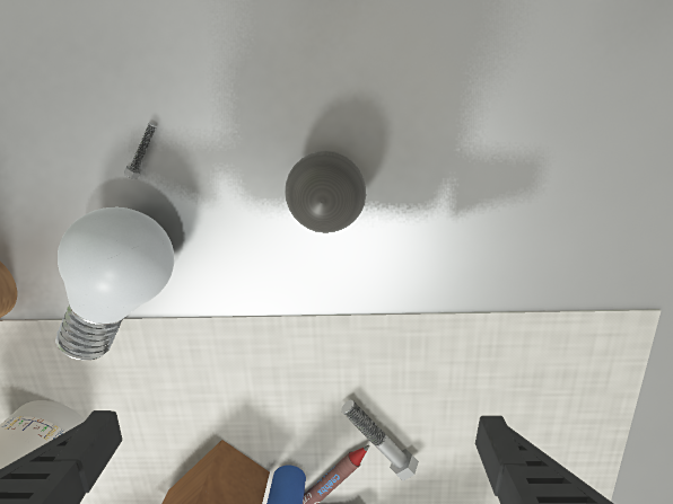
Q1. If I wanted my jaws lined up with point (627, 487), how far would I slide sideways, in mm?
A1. 203 mm to the right, more or less.

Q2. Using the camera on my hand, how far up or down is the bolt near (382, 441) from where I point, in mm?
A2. Approximately 110 mm down.

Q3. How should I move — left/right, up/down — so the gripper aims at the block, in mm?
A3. 62 mm to the left and 127 mm down should do it.

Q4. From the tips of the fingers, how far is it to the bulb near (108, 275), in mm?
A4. 119 mm from the fingertips.

